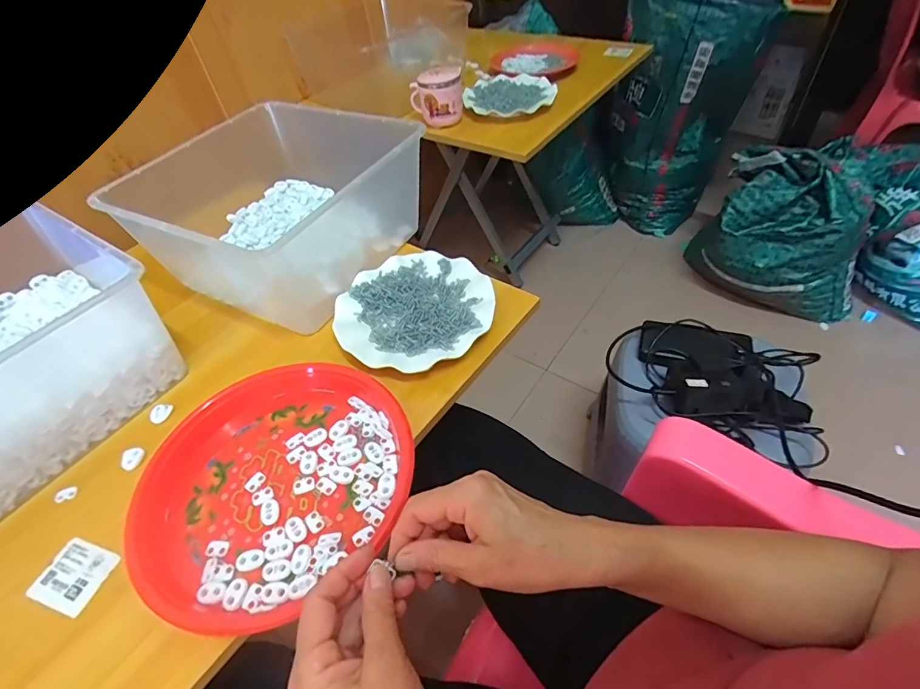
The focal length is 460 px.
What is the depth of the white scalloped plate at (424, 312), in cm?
54.7
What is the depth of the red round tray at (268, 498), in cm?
42.3
